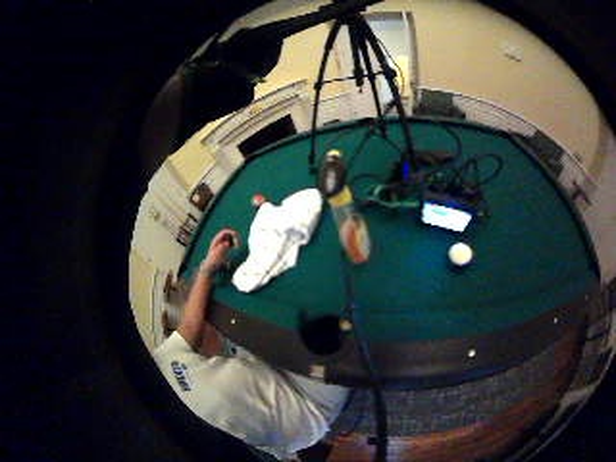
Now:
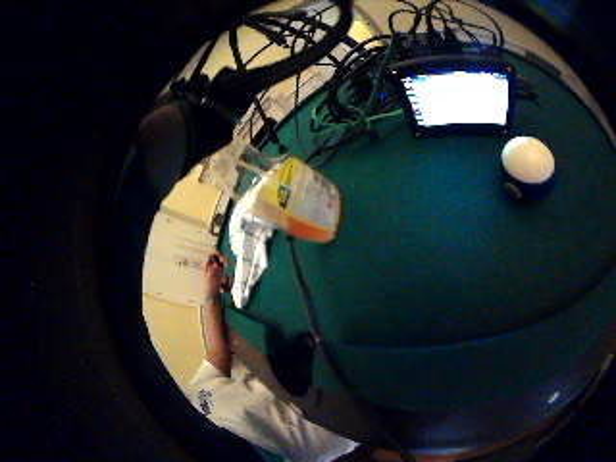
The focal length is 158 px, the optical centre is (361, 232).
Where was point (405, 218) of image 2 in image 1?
[402, 263]
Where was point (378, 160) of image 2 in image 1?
[394, 228]
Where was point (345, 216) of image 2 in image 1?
[370, 253]
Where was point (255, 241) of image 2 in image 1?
[290, 244]
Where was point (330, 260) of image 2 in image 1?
[357, 274]
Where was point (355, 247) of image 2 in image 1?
[374, 271]
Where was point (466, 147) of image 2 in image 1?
[439, 237]
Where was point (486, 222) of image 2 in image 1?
[436, 273]
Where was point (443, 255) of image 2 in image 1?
[415, 283]
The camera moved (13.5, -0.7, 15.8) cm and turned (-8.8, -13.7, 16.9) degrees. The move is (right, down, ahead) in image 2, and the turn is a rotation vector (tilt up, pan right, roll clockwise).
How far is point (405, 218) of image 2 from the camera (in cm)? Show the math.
In image 1: (402, 263)
Lens distortion: small
Without the rotation = (402, 263) rotated by (8.8, 13.7, -16.9) degrees = (449, 220)
Shift in x = 449 − 405 = 44 px
Pixels from centre = 449 − 361 = 88 px
Depth = (focal length × move right − pixels from centre × move ahead) / shift = (158 × 13.5 − 88 × 15.8) / 44 = (2133 − 1390.4) / 44 = 742.6 / 44 = 16.9 cm
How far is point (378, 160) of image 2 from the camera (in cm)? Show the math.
In image 1: (394, 228)
Lens distortion: small
Without the rotation = (394, 228) rotated by (8.8, 13.7, -16.9) degrees = (430, 186)
Shift in x = 430 − 378 = 52 px
Pixels from centre = 430 − 361 = 69 px
Depth = (focal length × move right − pixels from centre × move ahead) / shift = (158 × 13.5 − 69 × 15.8) / 52 = (2133 − 1090.2) / 52 = 1042.8 / 52 = 20.1 cm
